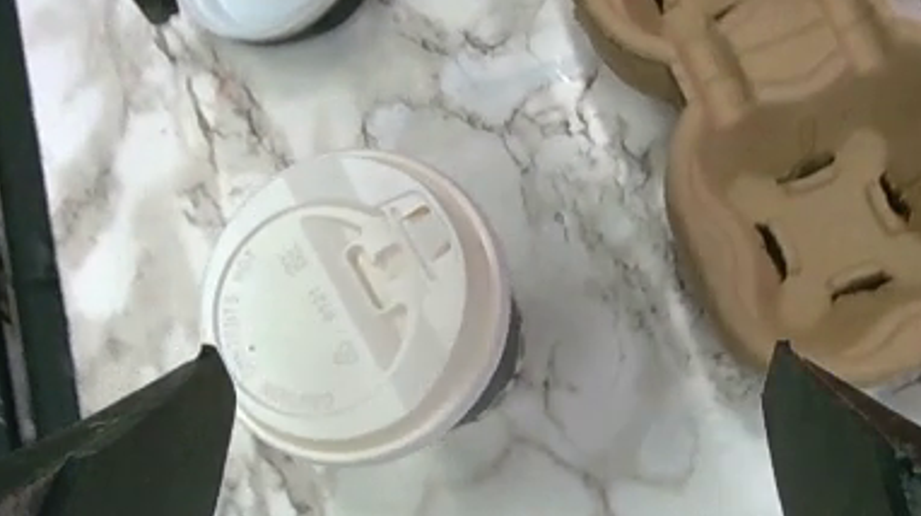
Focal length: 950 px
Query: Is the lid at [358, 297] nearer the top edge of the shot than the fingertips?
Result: yes
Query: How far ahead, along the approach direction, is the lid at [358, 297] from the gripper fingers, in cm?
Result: 7.4
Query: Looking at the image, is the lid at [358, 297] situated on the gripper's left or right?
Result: left
